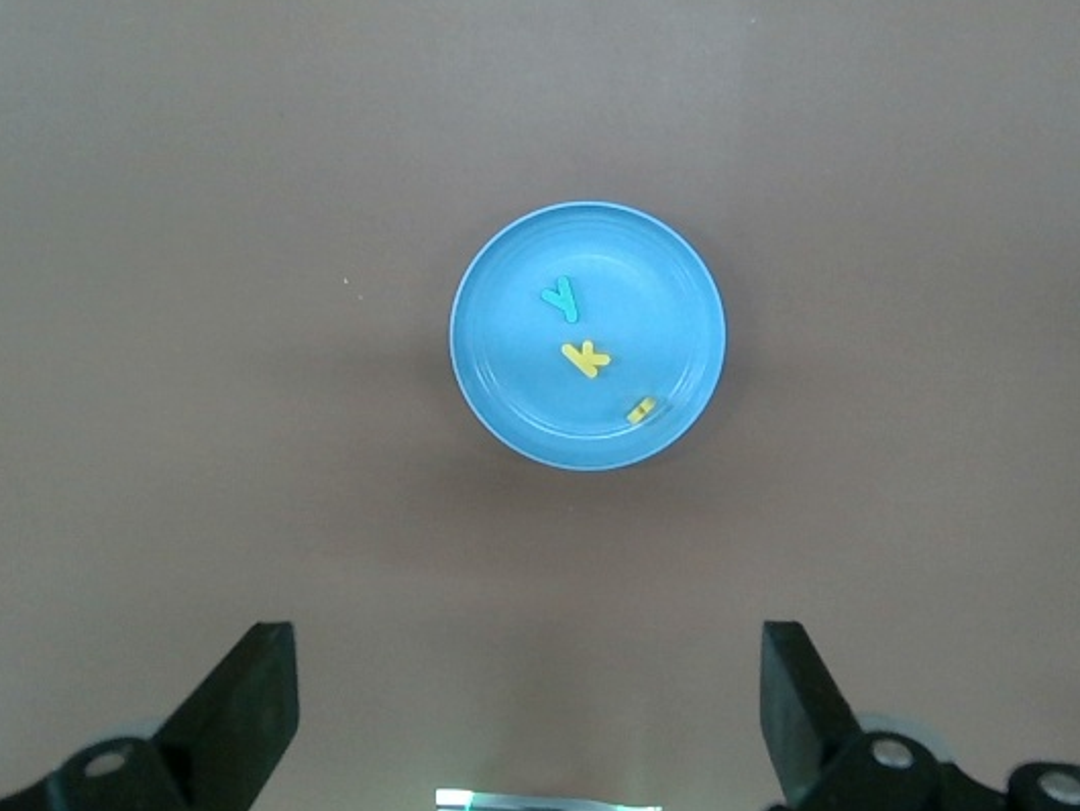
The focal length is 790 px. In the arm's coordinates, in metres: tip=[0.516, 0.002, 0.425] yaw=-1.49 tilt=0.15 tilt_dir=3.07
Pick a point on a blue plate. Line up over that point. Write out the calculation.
Blue plate: at (585, 333)
Going straight down, the gripper lands at: (579, 287)
Error right in the picture ≈ 0.004 m
Error up in the picture ≈ -0.034 m
Picture right, in the arm's axes = (cos(yaw), sin(yaw)) = (cos(-1.49), sin(-1.49)) = (0.081, -0.997)
Picture up, in the arm's axes = (-sin(yaw), cos(yaw)) = (0.997, 0.081)
Move = error right × picture right + error up × picture up = 0.004 × (0.081, -0.997) + (-0.034) × (0.997, 0.081) = (-0.034, -0.007) m
New position = tip + move = (0.516, 0.002) + (-0.034, -0.007) = (0.482, -0.005) m
Length of the move = √((-0.034)² + (-0.007)²) = 0.035 m
Already lined up (within 0.02 m)? 0.035 ≥ 0.02, so no
